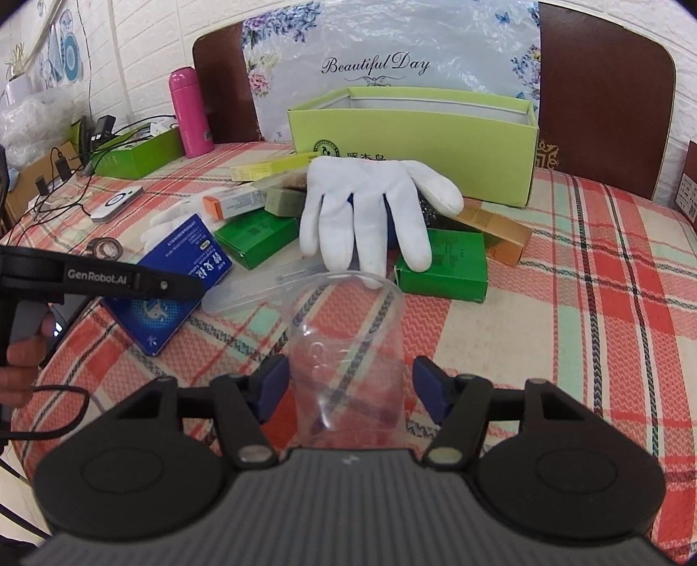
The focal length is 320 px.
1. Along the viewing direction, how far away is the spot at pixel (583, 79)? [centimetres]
Around 27.6 centimetres.
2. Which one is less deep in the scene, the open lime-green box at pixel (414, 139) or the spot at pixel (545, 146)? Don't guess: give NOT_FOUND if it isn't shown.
Should be the open lime-green box at pixel (414, 139).
